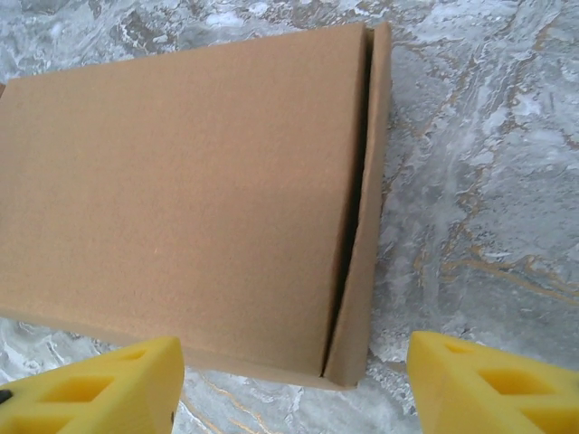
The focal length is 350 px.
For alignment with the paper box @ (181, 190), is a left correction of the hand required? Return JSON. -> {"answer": true}
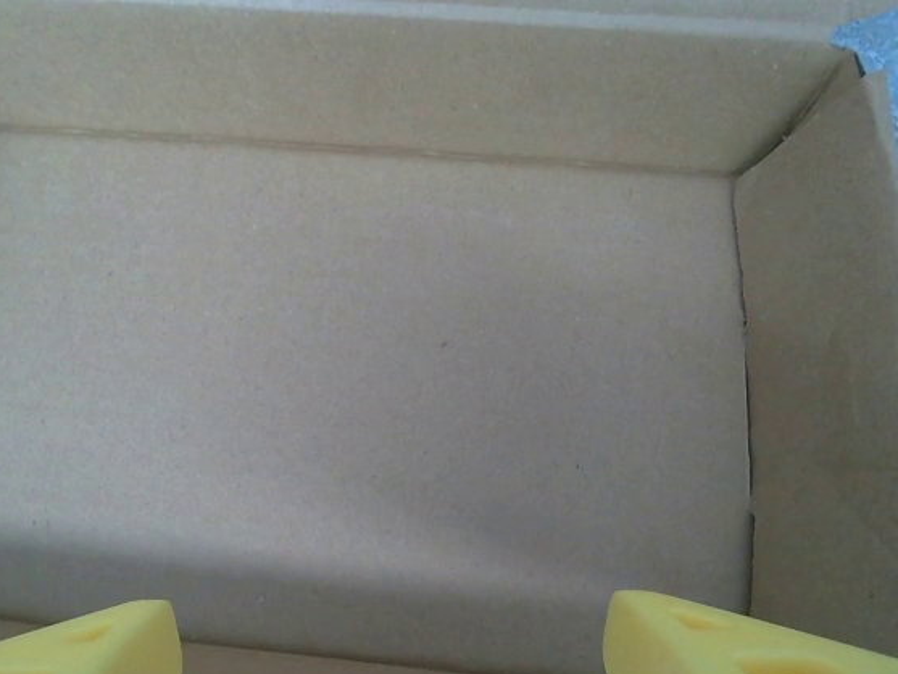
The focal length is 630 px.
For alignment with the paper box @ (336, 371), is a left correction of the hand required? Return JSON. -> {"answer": true}
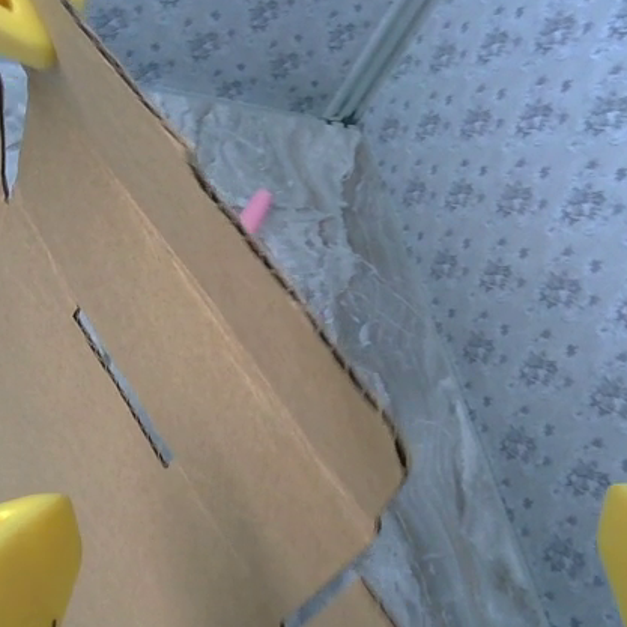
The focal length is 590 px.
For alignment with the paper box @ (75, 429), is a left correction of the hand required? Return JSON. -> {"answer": true}
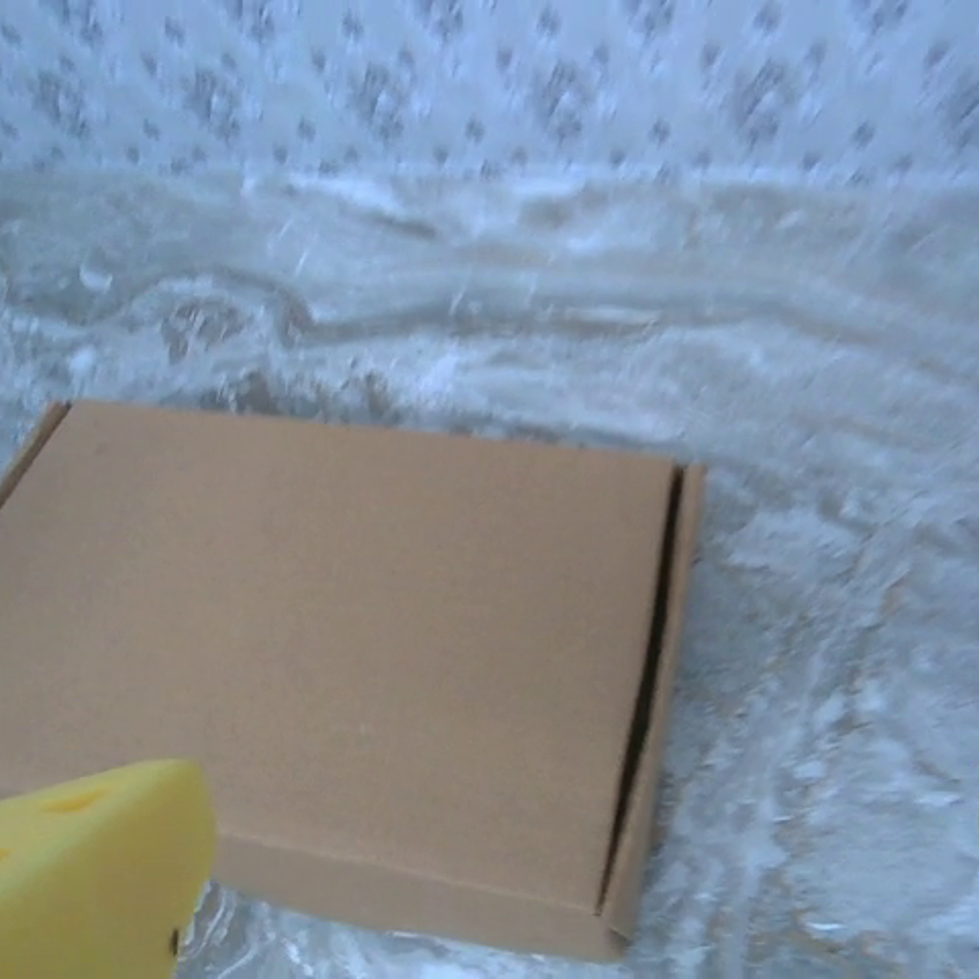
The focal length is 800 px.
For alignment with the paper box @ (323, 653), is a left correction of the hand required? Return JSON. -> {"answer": true}
